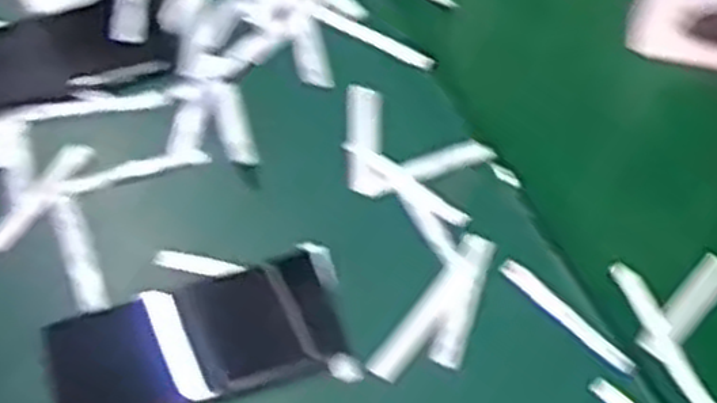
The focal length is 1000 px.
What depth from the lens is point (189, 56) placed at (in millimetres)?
715

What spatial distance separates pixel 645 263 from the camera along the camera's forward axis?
797 mm

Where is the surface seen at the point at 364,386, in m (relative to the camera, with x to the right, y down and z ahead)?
(0.004, 0.105, 0.571)

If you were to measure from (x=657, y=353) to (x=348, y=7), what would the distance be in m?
0.34

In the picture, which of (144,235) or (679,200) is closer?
(144,235)

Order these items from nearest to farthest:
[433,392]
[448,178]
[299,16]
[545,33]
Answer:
1. [433,392]
2. [448,178]
3. [299,16]
4. [545,33]

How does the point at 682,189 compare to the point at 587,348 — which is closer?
the point at 587,348

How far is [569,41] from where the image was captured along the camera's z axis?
937 mm

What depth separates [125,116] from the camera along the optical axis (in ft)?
2.25

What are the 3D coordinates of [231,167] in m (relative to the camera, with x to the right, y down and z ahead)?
(-0.082, -0.022, 0.657)

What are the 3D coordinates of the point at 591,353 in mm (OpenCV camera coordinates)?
(136, 89, 574)

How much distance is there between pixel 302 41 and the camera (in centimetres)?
71.5

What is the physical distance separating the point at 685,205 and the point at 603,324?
0.24 metres

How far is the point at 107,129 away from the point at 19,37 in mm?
113

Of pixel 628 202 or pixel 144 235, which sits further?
pixel 628 202

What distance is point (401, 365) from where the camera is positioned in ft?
1.89

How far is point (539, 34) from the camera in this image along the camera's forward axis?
0.94 metres

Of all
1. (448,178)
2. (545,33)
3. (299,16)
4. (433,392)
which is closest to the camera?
(433,392)

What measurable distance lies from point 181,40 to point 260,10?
0.06m

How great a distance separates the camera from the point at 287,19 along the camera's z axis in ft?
2.44

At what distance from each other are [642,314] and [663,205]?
219 mm

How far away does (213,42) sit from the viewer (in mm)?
725

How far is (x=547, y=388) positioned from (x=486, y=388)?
35 mm
